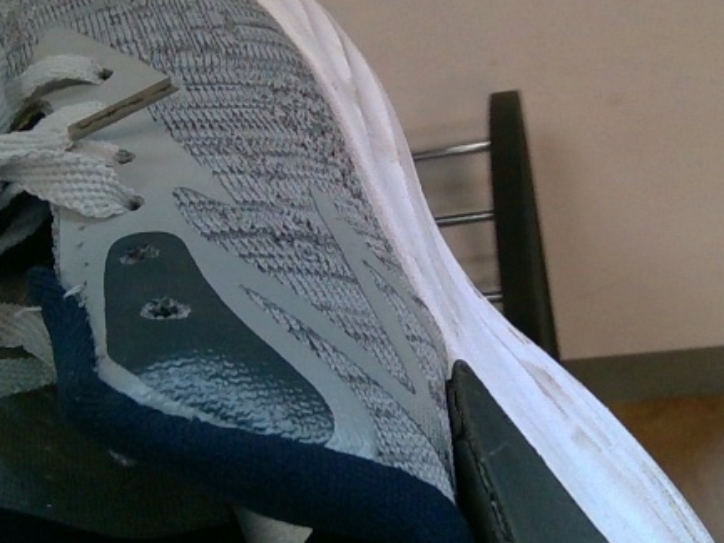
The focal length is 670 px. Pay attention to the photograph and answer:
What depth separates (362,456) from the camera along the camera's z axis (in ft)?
0.219

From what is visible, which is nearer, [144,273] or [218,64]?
[144,273]

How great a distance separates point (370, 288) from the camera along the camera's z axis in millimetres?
89

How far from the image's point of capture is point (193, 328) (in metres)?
0.071

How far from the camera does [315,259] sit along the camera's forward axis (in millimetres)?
87

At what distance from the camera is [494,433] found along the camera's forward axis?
0.078 m

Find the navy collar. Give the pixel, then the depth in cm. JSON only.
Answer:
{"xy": [246, 450], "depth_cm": 6.3}

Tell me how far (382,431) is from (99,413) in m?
0.028

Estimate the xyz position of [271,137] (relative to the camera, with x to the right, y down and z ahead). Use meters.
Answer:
(-0.014, -0.021, 0.105)

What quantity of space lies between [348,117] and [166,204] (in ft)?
0.153

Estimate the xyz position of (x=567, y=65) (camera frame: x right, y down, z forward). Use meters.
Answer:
(0.131, -0.131, 0.414)

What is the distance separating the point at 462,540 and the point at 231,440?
0.082 feet

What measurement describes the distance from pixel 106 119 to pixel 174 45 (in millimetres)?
22

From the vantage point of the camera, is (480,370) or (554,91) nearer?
(480,370)

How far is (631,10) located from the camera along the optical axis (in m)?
0.382

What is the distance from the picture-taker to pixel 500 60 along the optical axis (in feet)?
1.358

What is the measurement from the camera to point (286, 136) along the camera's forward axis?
10.6 centimetres

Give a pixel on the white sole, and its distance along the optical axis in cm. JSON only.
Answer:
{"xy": [398, 157], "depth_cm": 14.3}

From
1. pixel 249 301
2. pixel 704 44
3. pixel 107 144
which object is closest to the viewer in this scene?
pixel 249 301
